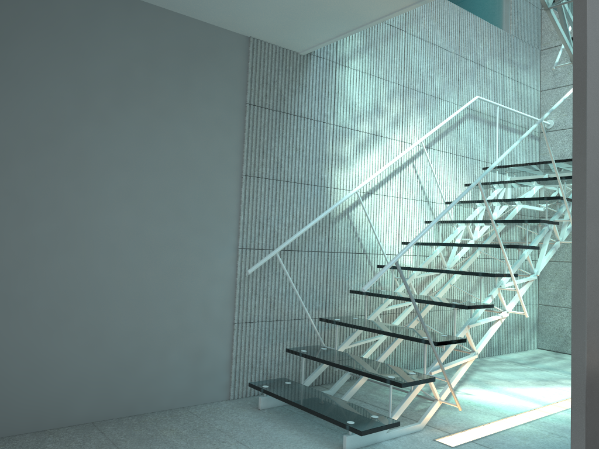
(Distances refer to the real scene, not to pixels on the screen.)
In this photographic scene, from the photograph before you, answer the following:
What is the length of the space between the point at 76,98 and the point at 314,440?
1.85m

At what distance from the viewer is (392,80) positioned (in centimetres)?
365

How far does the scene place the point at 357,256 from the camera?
11.1 ft

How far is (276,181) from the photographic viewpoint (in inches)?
118

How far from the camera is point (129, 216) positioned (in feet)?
8.12

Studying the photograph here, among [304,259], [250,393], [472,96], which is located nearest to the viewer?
[250,393]

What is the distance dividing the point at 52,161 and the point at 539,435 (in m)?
2.56

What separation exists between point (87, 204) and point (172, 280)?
0.56 metres

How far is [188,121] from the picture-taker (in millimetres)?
2679

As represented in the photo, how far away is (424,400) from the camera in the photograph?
2.94 metres

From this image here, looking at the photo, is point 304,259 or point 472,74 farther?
point 472,74

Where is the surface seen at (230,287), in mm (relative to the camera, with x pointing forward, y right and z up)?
(2804, -372, -441)

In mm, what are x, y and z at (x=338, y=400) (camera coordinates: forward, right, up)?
(2470, 188, -926)

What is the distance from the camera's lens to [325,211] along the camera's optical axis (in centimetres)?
310

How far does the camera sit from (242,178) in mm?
2863

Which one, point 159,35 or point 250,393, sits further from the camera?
point 250,393

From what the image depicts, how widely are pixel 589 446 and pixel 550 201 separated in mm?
2560

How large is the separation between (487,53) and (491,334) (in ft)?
8.60

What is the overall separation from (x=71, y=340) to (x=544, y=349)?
412 centimetres

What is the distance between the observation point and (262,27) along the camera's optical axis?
9.16ft

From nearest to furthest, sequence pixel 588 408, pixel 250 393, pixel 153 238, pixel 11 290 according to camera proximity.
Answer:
pixel 588 408, pixel 11 290, pixel 153 238, pixel 250 393

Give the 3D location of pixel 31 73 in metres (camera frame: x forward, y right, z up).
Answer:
(2.23, -1.15, 0.57)

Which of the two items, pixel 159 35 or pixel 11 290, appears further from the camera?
pixel 159 35
